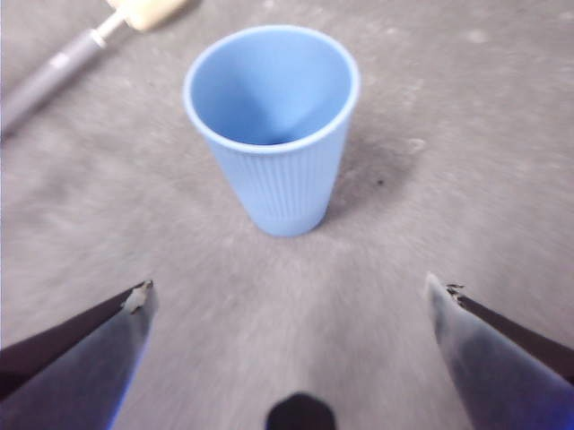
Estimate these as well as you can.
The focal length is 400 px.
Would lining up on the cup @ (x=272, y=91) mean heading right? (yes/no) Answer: No.
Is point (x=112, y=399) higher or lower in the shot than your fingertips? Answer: In the shot, point (x=112, y=399) appears lower than the fingertips.
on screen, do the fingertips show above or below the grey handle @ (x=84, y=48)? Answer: In the photo, the fingertips are below the grey handle @ (x=84, y=48).
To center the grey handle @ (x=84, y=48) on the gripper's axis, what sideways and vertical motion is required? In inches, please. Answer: Aligning the claw with the grey handle @ (x=84, y=48) in the end effector's frame takes 7.1 in to the left and 3.1 in up.
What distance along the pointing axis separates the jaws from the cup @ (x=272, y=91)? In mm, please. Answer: Counting only the direction the gripper points, the cup @ (x=272, y=91) is ahead of the jaw tips by 126 mm.
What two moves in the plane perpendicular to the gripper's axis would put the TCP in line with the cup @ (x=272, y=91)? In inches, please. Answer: The sideways and vertical offset from the gripper's axis to the cup @ (x=272, y=91) is 0.5 in to the left and 2.1 in up.
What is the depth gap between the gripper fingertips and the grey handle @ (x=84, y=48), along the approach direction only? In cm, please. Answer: The gripper's remaining advance to be level with the grey handle @ (x=84, y=48) is 26.5 cm.
